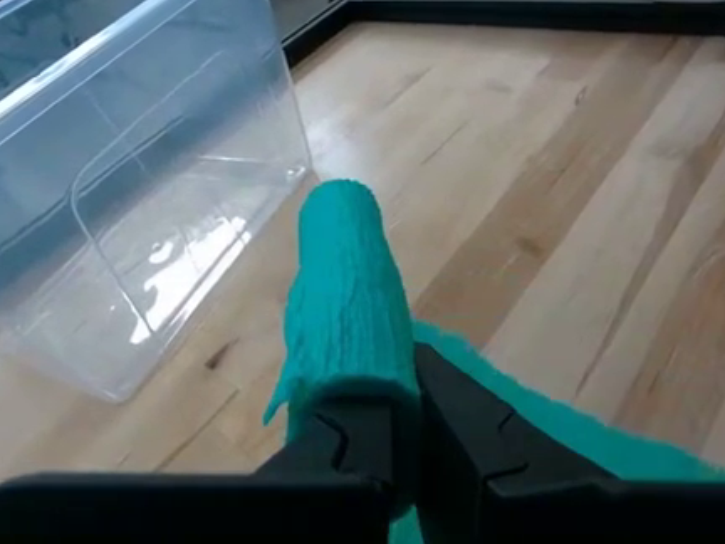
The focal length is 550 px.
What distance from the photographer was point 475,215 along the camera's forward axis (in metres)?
0.310

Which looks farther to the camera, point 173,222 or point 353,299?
point 173,222

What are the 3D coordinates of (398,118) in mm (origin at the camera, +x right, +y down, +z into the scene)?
(26, -113, 403)

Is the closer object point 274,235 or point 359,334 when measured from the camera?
point 359,334

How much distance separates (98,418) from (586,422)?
232 mm

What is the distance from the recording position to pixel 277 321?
0.290 meters

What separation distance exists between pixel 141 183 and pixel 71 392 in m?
0.127

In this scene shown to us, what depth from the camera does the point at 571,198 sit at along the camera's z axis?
300 mm

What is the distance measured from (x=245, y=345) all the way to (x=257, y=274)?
5.2 centimetres

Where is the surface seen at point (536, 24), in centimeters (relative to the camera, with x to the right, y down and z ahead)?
(14.0, -20.0, 44.5)

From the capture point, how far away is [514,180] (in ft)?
1.061

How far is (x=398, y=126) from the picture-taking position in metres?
0.396

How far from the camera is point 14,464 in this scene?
10.44 inches

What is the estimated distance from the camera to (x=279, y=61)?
0.327 metres

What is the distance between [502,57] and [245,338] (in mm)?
299

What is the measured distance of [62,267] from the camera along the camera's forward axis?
0.754ft

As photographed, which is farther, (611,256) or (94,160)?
(611,256)
